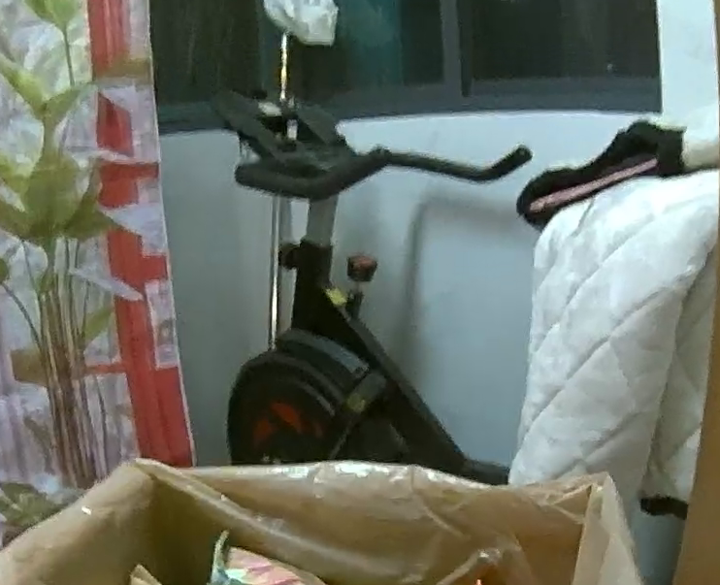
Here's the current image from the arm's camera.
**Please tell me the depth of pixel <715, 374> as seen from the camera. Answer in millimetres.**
567 millimetres

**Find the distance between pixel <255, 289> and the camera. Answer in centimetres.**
174.3 centimetres

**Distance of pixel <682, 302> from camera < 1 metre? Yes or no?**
yes

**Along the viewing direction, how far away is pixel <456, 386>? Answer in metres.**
1.514 metres

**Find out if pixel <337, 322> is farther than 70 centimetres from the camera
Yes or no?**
yes

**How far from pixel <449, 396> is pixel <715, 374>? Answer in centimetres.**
97.9 centimetres

